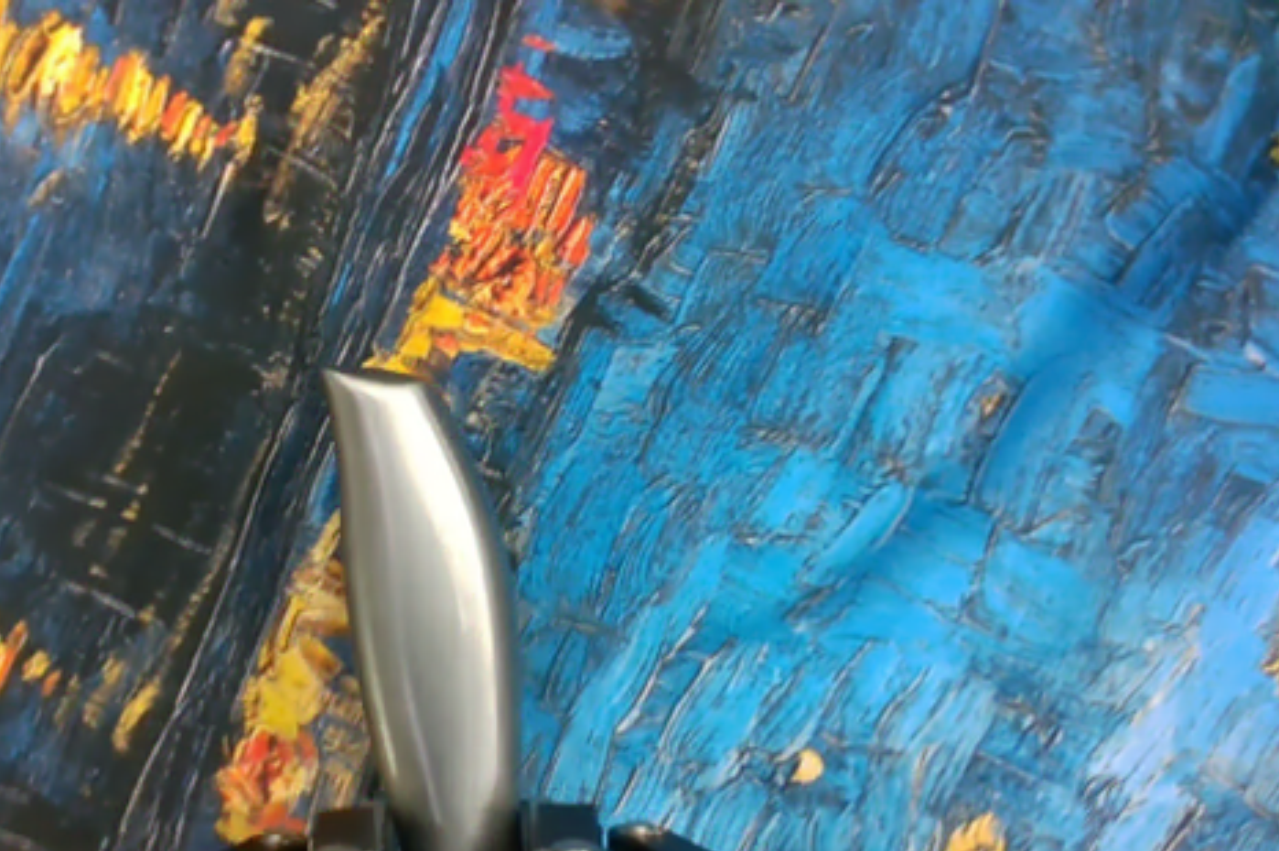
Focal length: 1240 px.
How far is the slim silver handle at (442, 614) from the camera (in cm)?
16.8
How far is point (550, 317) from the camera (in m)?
0.294
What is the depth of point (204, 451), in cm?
29.8
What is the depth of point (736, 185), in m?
0.290
